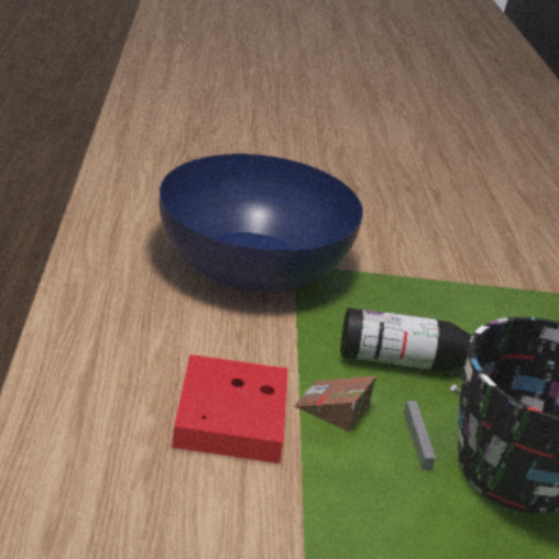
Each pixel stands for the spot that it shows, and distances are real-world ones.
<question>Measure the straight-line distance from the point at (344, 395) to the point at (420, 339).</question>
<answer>11.8 centimetres.</answer>
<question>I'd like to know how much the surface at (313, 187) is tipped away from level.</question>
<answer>79°.</answer>
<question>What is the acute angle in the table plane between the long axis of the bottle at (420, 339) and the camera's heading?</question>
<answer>88°.</answer>
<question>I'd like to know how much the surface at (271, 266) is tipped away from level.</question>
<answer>80°.</answer>
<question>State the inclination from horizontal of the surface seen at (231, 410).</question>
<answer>0°.</answer>
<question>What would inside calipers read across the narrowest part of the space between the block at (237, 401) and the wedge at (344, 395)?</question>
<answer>1.0 centimetres.</answer>
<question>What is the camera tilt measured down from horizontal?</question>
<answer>32°.</answer>
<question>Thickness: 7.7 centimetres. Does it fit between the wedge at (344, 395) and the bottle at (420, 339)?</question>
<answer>No.</answer>
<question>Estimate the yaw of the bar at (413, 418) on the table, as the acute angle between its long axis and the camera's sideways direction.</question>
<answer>85°.</answer>
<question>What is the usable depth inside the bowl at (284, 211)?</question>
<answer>8.6 centimetres.</answer>
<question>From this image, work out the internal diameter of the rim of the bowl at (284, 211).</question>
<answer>23.7 centimetres.</answer>
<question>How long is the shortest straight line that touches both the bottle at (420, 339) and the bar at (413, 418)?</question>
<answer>6.0 centimetres.</answer>
